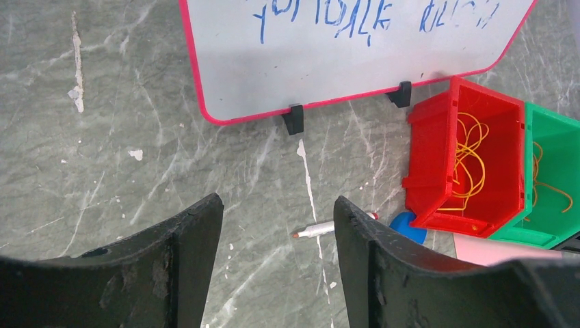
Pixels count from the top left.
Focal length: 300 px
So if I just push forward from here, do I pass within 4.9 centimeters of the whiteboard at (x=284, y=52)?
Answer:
yes
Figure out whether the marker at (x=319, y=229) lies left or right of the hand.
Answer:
right
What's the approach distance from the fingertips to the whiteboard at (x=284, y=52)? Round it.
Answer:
0.18 meters
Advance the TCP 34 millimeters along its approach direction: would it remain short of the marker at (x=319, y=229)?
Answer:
yes
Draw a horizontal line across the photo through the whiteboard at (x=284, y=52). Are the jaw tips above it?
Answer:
no
